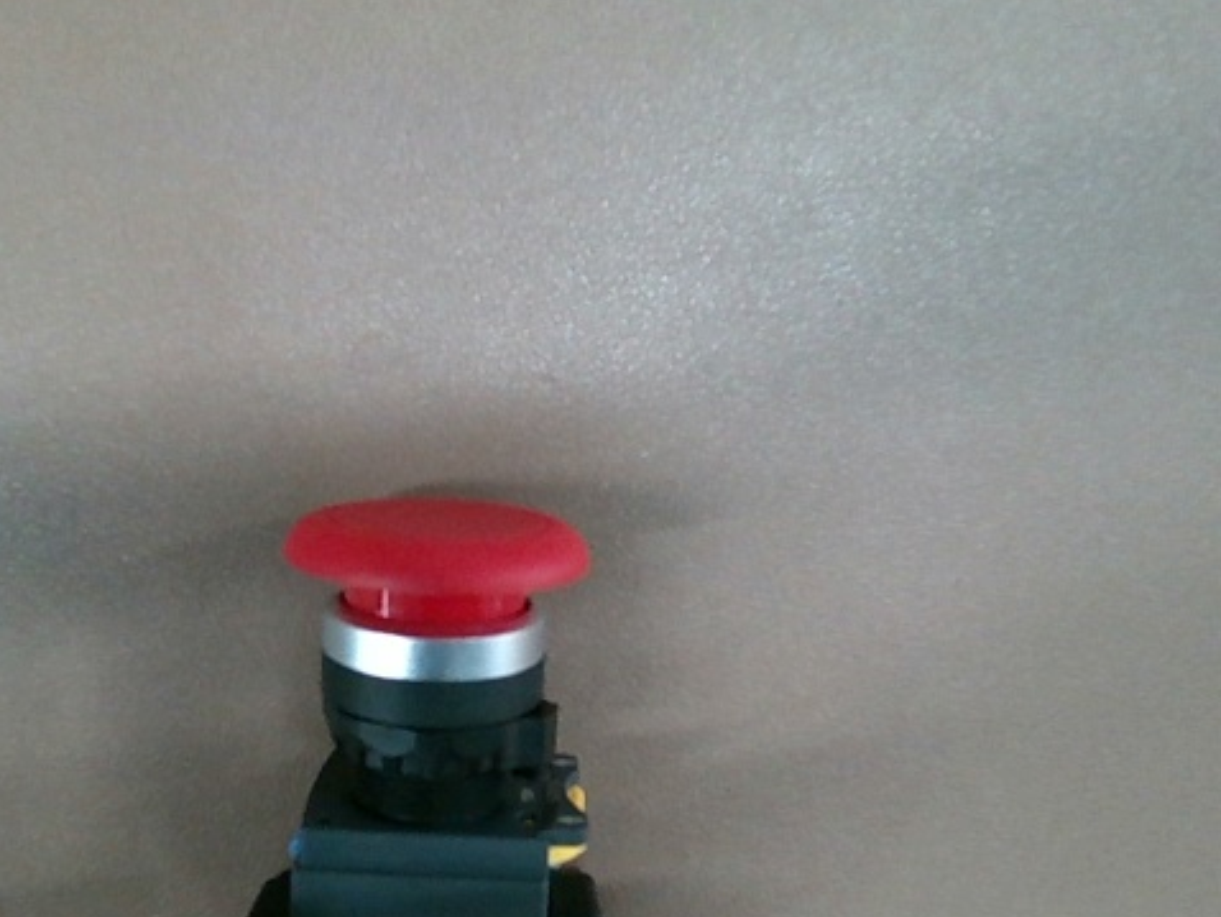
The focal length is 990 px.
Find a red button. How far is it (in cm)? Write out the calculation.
Position in the image: (425, 565)
Endpoints: (295, 567), (588, 567)
Apparent span = 588 − 295 = 293 px
Physical span ≈ 3.8 cm
Distance = focal length × physical span / apparent span = 990 × 3.8 / 293 = 12.8 cm
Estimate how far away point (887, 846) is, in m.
0.155
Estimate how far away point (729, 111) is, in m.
0.135
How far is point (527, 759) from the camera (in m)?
0.130
